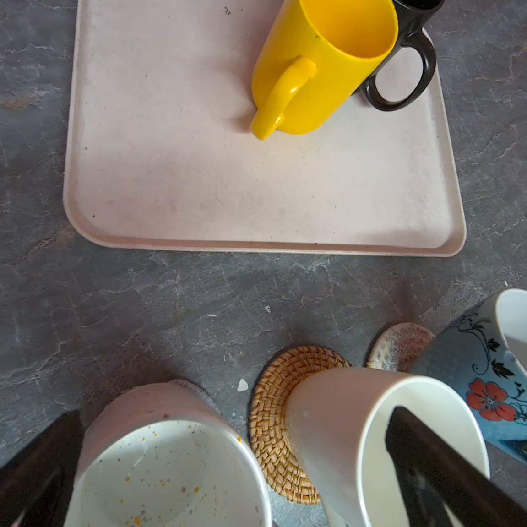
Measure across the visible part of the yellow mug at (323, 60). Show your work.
Real size ~ 7.8 cm
Edges: (268, 35), (363, 79)
Apparent size = sqrt((363 - 268)**2 + (79 - 35)**2) = 105 px
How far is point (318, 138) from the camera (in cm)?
30.5
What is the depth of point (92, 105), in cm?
24.4
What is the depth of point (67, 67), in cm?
24.7
